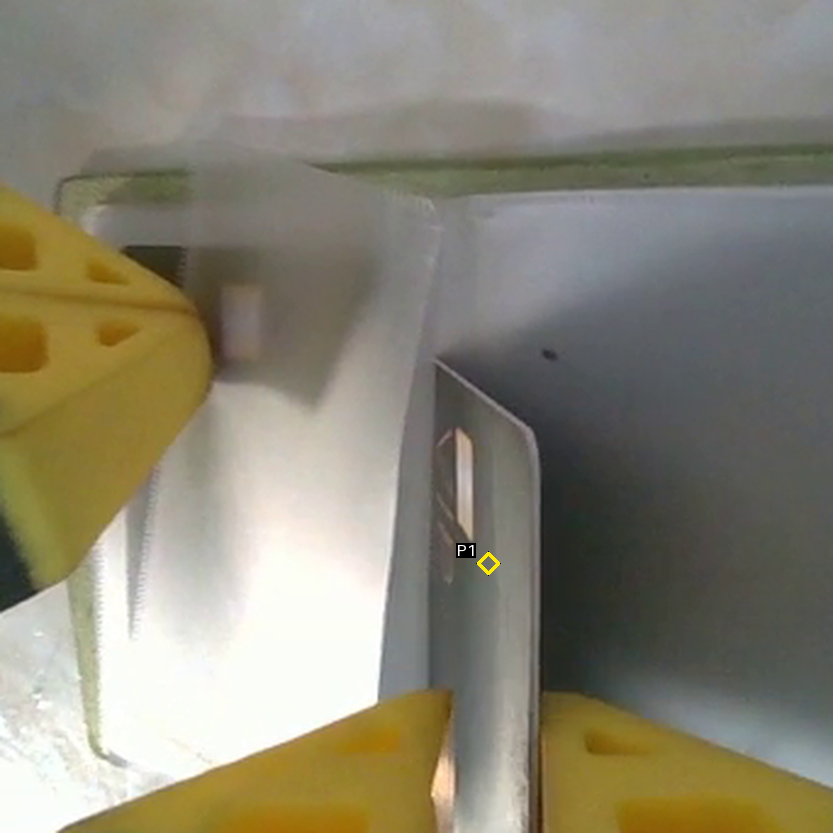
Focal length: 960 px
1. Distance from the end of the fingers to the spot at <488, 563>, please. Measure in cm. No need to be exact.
roughly 2 centimetres
